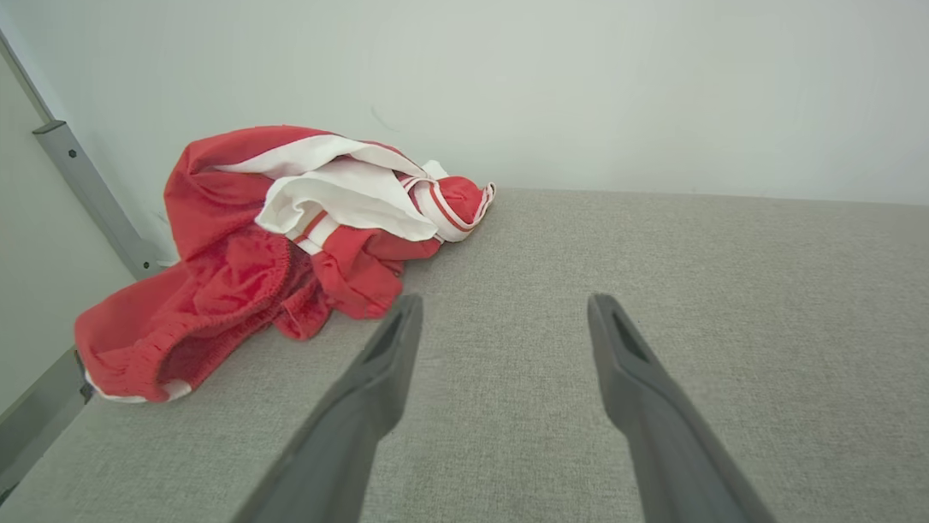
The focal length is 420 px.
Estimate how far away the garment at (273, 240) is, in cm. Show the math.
Real size ≈ 13.6 cm
Opposite edges: (230, 133), (311, 335)
Size in pixels = sqrt((311 - 230)^2 + (335 - 133)^2) = 218 px
Distance from the camera = focal length * real size / size in pixels = 420 * 13.6 / 218 = 26.2 cm
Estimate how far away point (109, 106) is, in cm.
61.4
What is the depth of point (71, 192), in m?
0.628
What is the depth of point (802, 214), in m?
0.385
